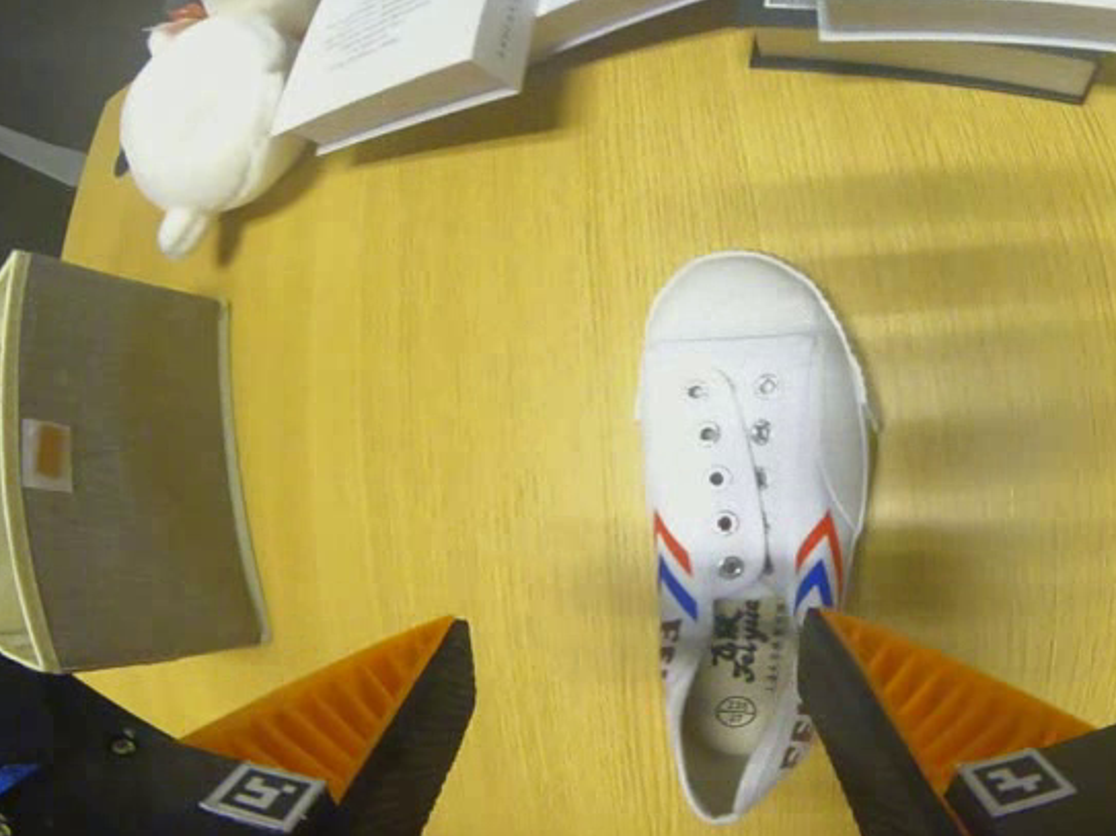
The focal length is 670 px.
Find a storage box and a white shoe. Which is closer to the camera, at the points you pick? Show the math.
Storage box: pixel (101, 473), depth ~ 28.7 cm
White shoe: pixel (755, 504), depth ~ 23.4 cm
Depths: 23.4 < 28.7
Closer to the camera: white shoe
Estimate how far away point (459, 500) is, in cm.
33.6
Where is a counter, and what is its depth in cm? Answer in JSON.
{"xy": [1106, 420], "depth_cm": 23.5}
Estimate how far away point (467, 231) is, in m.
0.358
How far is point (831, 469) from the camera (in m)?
0.233
